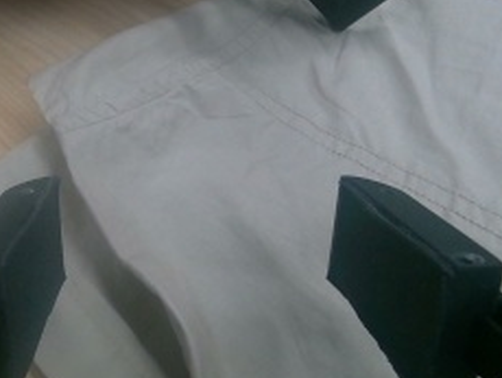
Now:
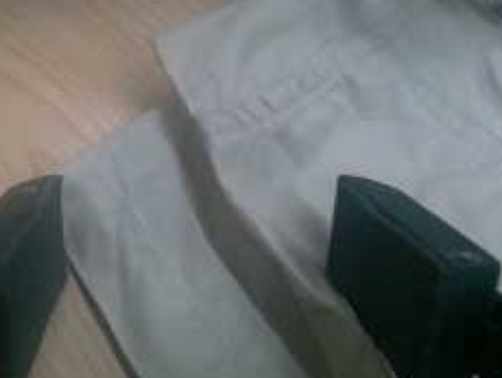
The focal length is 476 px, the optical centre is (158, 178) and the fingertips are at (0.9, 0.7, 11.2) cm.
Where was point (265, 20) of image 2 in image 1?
[112, 52]
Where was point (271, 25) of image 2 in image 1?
[120, 54]
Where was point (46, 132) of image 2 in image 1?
out of view
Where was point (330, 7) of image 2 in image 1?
[176, 38]
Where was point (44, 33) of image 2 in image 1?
out of view
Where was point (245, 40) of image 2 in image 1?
[95, 67]
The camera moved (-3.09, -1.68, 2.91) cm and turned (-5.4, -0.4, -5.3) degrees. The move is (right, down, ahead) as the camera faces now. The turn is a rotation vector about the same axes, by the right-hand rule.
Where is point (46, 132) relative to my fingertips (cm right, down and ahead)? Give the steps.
Same point in image 1: out of view, so can't triangulate
Depth by eye ≈ 12.2 cm
Right of the camera = (x − centre x) × depth / focal length = (46 − 158) × 12.2 / 476 = -2.9 cm
Down from the camera = (y − centre y) × depth / focal length = (132 − 178) × 12.2 / 476 = -1.2 cm
Offset = (right, down, depth) − fingertips = (-2.9, -1.2, 12.2) − (0.9, 0.7, 11.2) = (-3.8, -1.9, 1.0) cm
Is that point where the fingertips would close? no
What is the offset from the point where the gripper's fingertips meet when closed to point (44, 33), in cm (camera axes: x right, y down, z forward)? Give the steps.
Same point in image 1: out of view, so can't triangulate
Depth by eye ≈ 13.9 cm
Right of the camera = (x − centre x) × depth / focal length = (44 − 158) × 13.9 / 476 = -3.3 cm
Down from the camera = (y − centre y) × depth / focal length = (33 − 178) × 13.9 / 476 = -4.2 cm
Offset = (right, down, depth) − fingertips = (-3.3, -4.2, 13.9) − (0.9, 0.7, 11.2) = (-4.2, -4.9, 2.7) cm
Is that point where the fingertips would close? no
